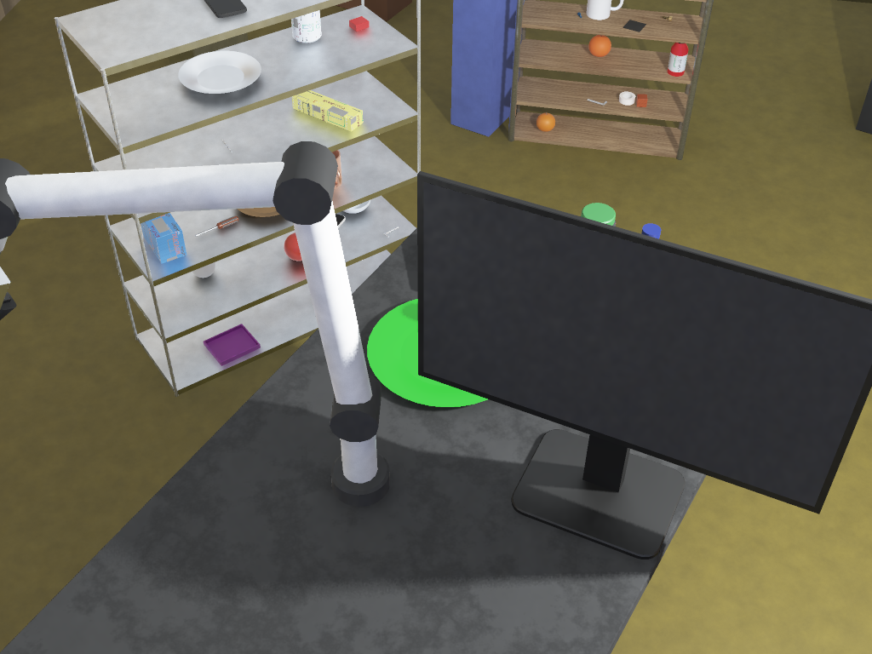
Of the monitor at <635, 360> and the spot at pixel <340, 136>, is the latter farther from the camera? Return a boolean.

True

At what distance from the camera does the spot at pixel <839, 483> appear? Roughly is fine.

2.7 metres

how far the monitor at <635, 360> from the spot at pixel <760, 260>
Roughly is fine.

2.0 metres

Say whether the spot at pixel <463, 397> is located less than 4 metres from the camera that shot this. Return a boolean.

True

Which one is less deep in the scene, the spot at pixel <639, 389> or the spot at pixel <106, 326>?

The spot at pixel <639, 389>

